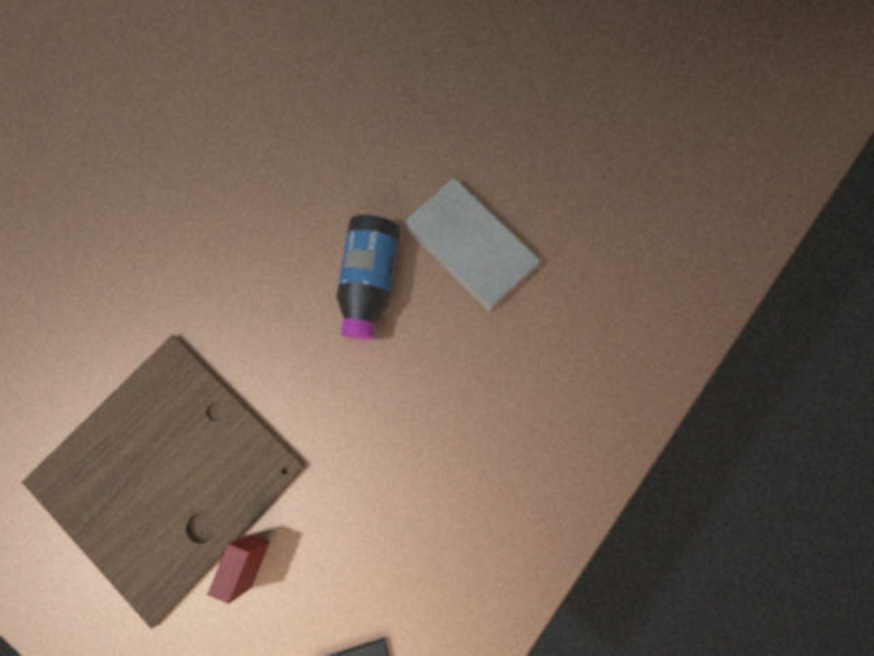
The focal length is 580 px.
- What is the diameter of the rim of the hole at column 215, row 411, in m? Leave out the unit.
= 0.02
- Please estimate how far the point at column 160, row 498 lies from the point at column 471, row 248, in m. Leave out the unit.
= 0.36
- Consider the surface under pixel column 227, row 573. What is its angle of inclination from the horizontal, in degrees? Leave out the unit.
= 0
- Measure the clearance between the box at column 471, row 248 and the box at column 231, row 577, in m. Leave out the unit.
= 0.29
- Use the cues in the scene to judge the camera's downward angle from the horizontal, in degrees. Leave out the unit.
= 78
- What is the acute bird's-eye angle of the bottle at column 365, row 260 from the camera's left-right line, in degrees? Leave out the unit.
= 82
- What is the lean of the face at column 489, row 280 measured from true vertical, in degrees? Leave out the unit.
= 90
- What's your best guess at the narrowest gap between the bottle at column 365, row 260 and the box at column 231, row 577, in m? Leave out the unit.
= 0.19
